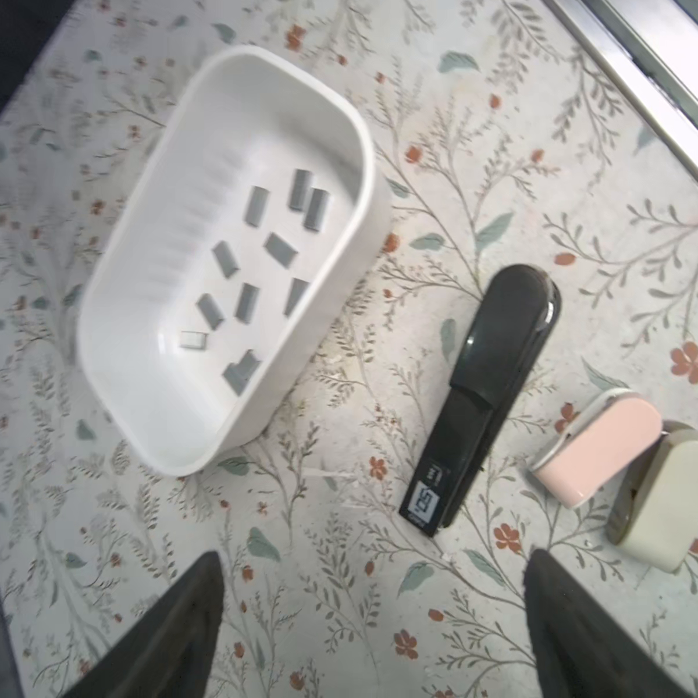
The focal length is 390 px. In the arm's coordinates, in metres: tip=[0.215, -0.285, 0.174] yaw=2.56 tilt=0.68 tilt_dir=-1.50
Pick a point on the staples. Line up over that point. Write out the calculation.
Staples: at (278, 248)
Where the gripper would land: (471, 466)
Offset right in the image ≈ -0.148 m
Offset up in the image ≈ 0.135 m
Image right, in the arm's axes = (cos(yaw), sin(yaw)) = (cos(2.56), sin(2.56)) = (-0.836, 0.549)
Image up, in the arm's axes = (-sin(yaw), cos(yaw)) = (-0.549, -0.836)
Move = offset right * image right + offset up * image up = -0.148 * (-0.836, 0.549) + 0.135 * (-0.549, -0.836) = (0.050, -0.194) m
Target = tip + move = (0.215, -0.285) + (0.050, -0.194) = (0.265, -0.479) m
Distance to move = sqrt(0.050^2 + (-0.194)^2) = 0.200 m
Lined up already (within 0.02 m)? 0.200 >= 0.02, so no
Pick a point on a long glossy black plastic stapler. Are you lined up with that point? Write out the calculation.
Long glossy black plastic stapler: at (490, 387)
Where the gripper would land: (471, 466)
Offset right in the image ≈ 0.011 m
Offset up in the image ≈ 0.040 m
Image right, in the arm's axes = (cos(yaw), sin(yaw)) = (cos(2.56), sin(2.56)) = (-0.836, 0.549)
Image up, in the arm's axes = (-sin(yaw), cos(yaw)) = (-0.549, -0.836)
Move = offset right * image right + offset up * image up = 0.011 * (-0.836, 0.549) + 0.040 * (-0.549, -0.836) = (-0.031, -0.027) m
Target = tip + move = (0.215, -0.285) + (-0.031, -0.027) = (0.184, -0.312) m
Distance to move = sqrt((-0.031)^2 + (-0.027)^2) = 0.041 m
Lined up (within 0.02 m)? 0.041 >= 0.02, so no
